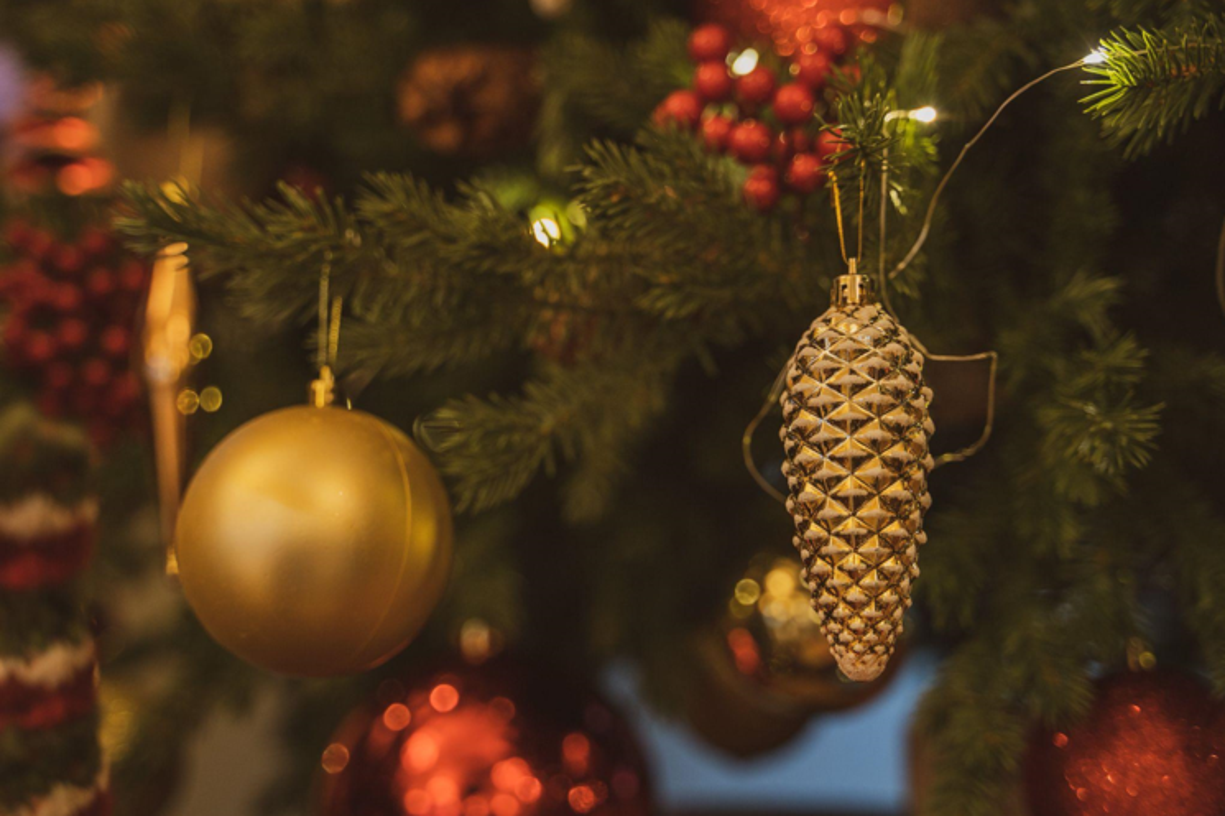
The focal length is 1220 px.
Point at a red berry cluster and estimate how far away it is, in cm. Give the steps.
Location: (760, 115)
Edge pixels: (689, 56), (827, 163)
Size in the image = sqrt((827 - 689)**2 + (163 - 56)**2) = 175 px
Actual size ~ 4.1 cm
Distance from the camera = focal length * actual size / size in the image = 1220 * 4.1 / 175 = 28.6 cm
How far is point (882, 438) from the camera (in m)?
0.247
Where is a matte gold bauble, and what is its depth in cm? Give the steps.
Location: (314, 542)
Edge pixels: (183, 588), (443, 492)
Size in the image = sqrt((443 - 183)**2 + (588 - 492)**2) = 277 px
Actual size ~ 6.3 cm
Distance from the camera = focal length * actual size / size in the image = 1220 * 6.3 / 277 = 27.7 cm
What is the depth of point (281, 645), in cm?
27.6
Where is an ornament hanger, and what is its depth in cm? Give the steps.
Location: (326, 339)
Edge pixels: (324, 407), (329, 252)
Size in the image = sqrt((329 - 324)**2 + (407 - 252)**2) = 155 px
Actual size ~ 4.0 cm
Distance from the camera = focal length * actual size / size in the image = 1220 * 4.0 / 155 = 31.5 cm
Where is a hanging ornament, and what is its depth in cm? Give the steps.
Location: (859, 471)
Edge pixels: (852, 260), (862, 678)
Size in the image = sqrt((862 - 852)**2 + (678 - 260)**2) = 418 px
Actual size ~ 8.5 cm
Distance from the camera = focal length * actual size / size in the image = 1220 * 8.5 / 418 = 24.8 cm
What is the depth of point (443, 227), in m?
0.280
